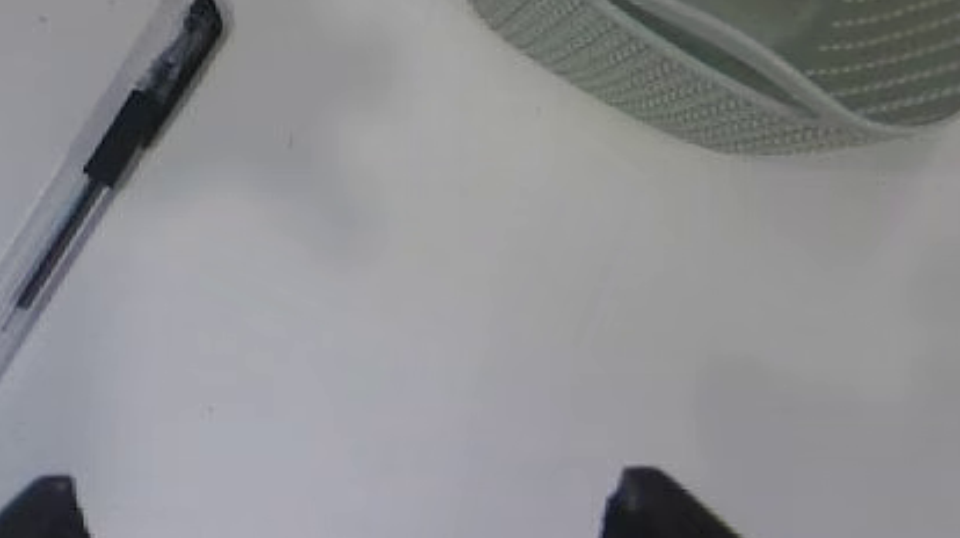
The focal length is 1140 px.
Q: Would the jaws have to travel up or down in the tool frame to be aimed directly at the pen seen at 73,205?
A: down
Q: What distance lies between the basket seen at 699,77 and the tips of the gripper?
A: around 8.9 inches
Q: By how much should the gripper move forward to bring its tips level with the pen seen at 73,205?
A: around 8.6 inches
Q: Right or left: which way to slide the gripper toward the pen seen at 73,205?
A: left
